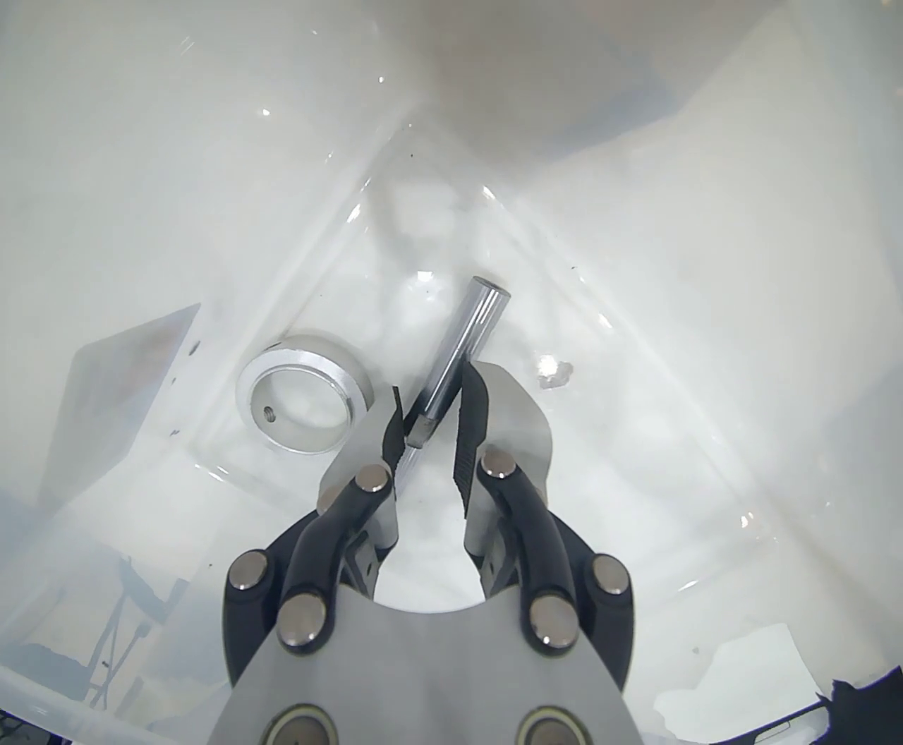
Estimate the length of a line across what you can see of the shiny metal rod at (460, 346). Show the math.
Real span ≈ 7.8 cm
Endpoints: (410, 448), (492, 283)
Apparent span = sqrt((492 - 410)^2 + (448 - 283)^2) = 184 px
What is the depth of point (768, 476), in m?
0.17
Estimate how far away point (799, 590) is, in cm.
20.9
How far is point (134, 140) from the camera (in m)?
0.10
